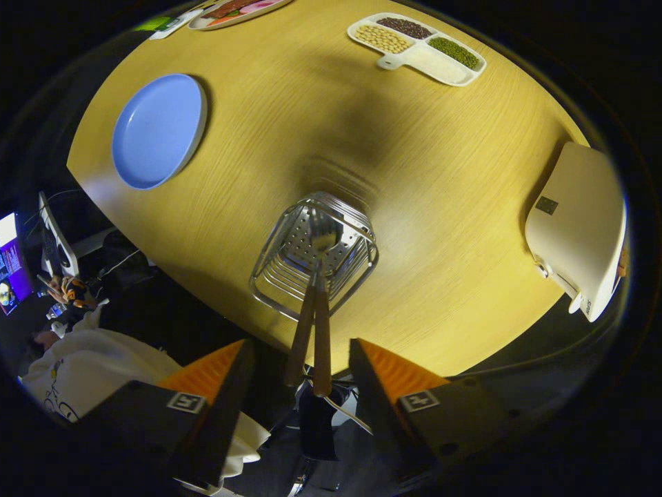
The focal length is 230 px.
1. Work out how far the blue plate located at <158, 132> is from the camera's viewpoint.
Around 20.4 cm.
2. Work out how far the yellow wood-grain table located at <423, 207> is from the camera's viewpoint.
Around 22.4 cm.
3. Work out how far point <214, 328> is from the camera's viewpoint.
Around 32.9 cm.
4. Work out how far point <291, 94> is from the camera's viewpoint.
Around 18.8 cm.
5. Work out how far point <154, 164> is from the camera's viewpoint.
Around 22.4 cm.
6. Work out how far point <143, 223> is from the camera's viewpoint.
Around 27.6 cm.
